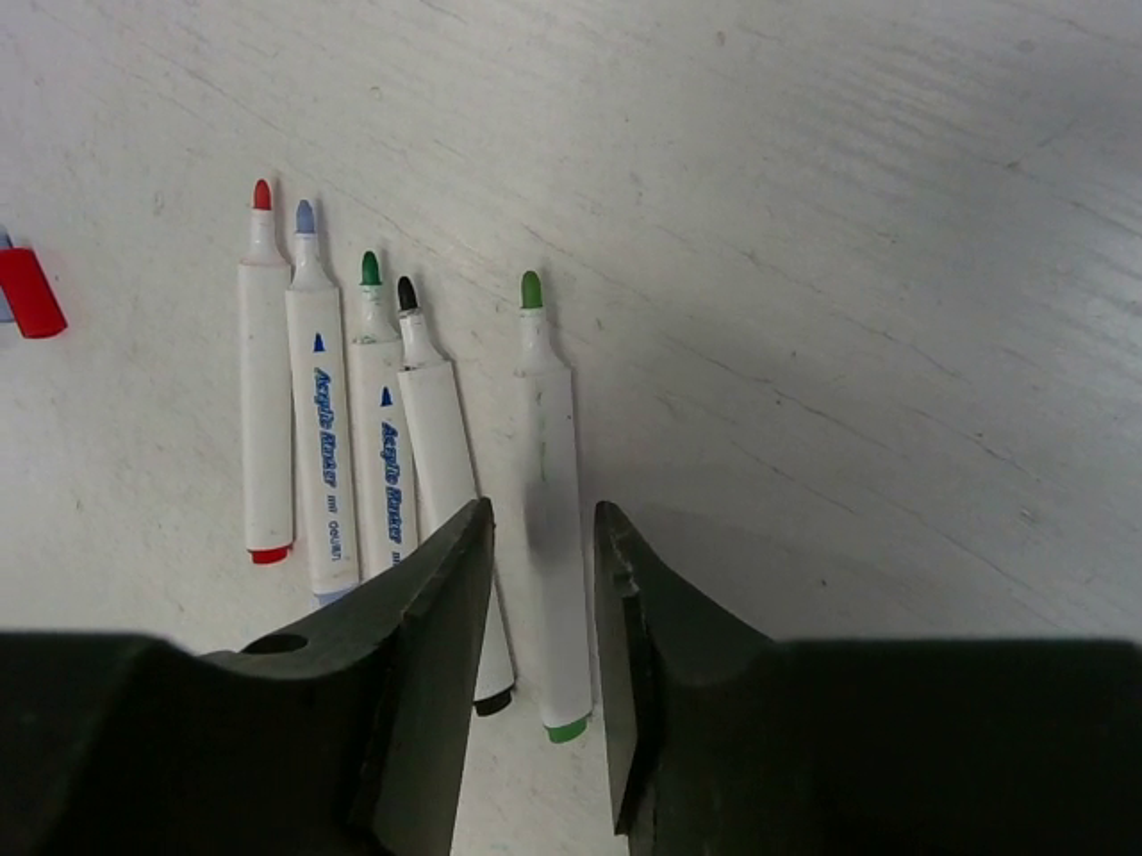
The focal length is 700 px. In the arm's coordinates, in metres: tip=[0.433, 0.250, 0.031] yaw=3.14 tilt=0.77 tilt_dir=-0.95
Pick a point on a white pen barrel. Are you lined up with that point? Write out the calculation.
White pen barrel: pixel (311, 311)
Where the gripper would land if lowered vertically: (561, 504)
Error right in the image ≈ -0.067 m
Error up in the image ≈ 0.039 m
Image right, in the arm's axes = (cos(yaw), sin(yaw)) = (cos(3.14), sin(3.14)) = (-1.000, 0.002)
Image up, in the arm's axes = (-sin(yaw), cos(yaw)) = (-0.002, -1.000)
Move = error right · image right + error up · image up = -0.067 · (-1.000, 0.002) + 0.039 · (-0.002, -1.000) = (0.067, -0.039) m
Target = tip + move = (0.433, 0.250) + (0.067, -0.039) = (0.500, 0.211) m
Distance to move = √(0.067² + (-0.039)²) = 0.078 m
Lined up (within 0.02 m)? 0.078 ≥ 0.02, so no
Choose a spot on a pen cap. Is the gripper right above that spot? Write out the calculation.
Pen cap: pixel (25, 286)
Where the gripper would land if lowered vertically: (561, 504)
Error right in the image ≈ -0.214 m
Error up in the image ≈ 0.040 m
Image right, in the arm's axes = (cos(yaw), sin(yaw)) = (cos(3.14), sin(3.14)) = (-1.000, 0.002)
Image up, in the arm's axes = (-sin(yaw), cos(yaw)) = (-0.002, -1.000)
Move = error right · image right + error up · image up = -0.214 · (-1.000, 0.002) + 0.040 · (-0.002, -1.000) = (0.214, -0.040) m
Target = tip + move = (0.433, 0.250) + (0.214, -0.040) = (0.647, 0.210) m
Distance to move = √(0.214² + (-0.040)²) = 0.218 m
Lined up (within 0.02 m)? 0.218 ≥ 0.02, so no
